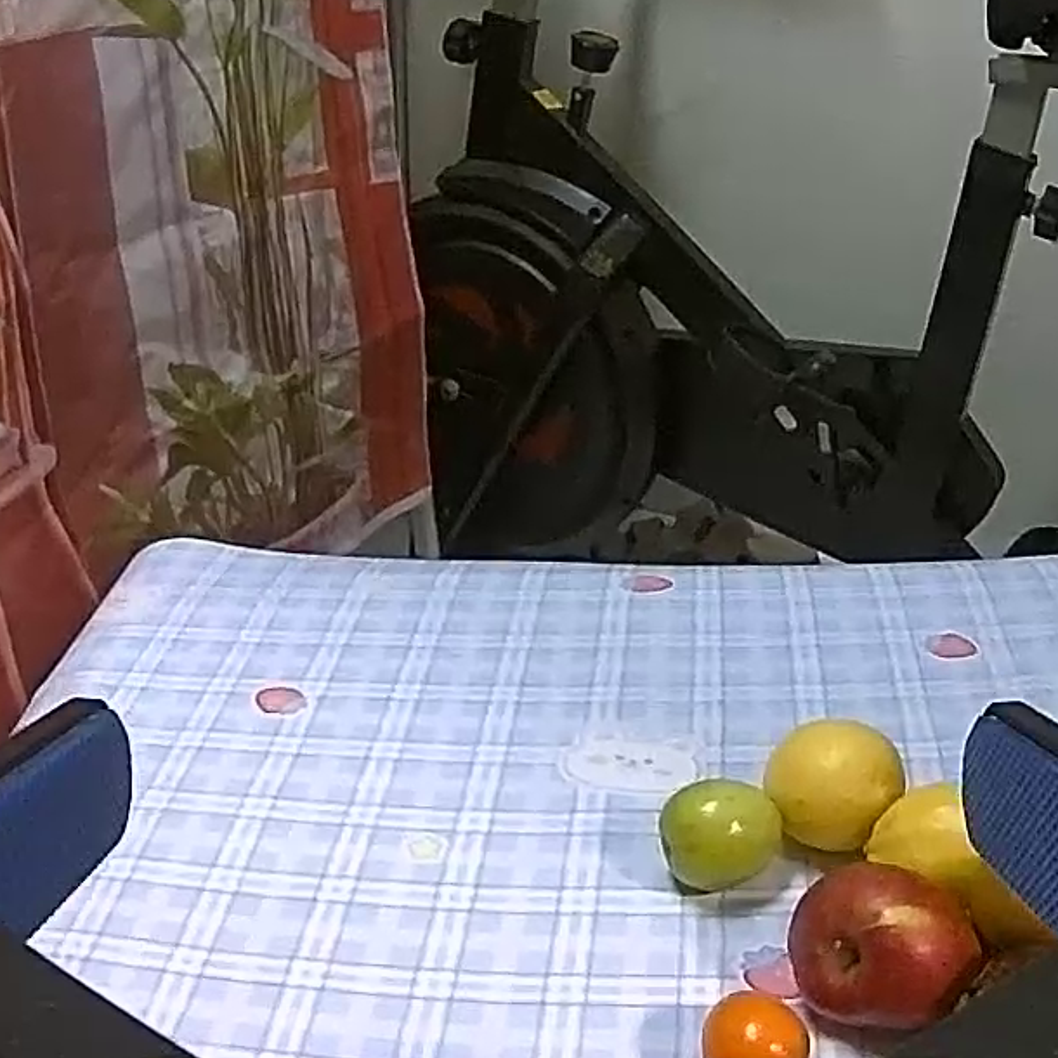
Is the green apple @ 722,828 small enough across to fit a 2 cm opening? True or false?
false
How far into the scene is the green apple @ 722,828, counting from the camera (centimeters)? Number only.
48.9
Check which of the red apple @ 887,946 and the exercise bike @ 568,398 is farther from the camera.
exercise bike
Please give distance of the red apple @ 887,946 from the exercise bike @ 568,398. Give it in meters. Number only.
1.173
